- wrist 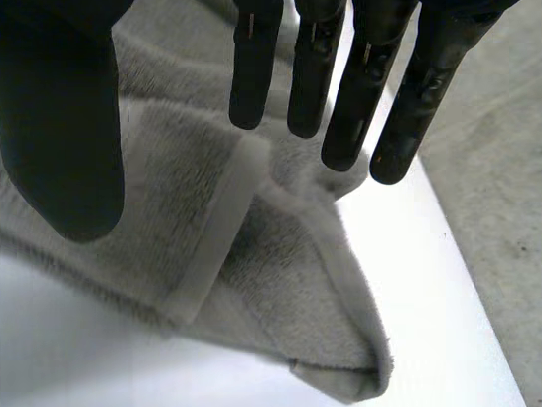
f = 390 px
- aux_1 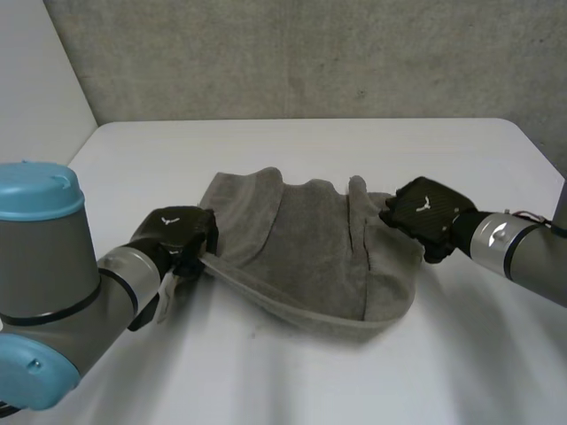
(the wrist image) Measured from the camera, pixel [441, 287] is 47.5 centimeters away.
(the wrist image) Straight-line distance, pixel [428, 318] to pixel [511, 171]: 29.2 centimeters.
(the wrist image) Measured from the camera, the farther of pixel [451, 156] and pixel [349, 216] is pixel [451, 156].
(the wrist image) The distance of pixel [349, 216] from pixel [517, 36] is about 43.5 centimeters.
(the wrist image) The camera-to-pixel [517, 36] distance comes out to 59.0 centimeters.
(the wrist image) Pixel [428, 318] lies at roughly 40.9 centimeters from the camera.
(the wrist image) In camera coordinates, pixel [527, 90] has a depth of 57.1 centimeters.
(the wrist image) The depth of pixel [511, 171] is 57.1 centimeters.
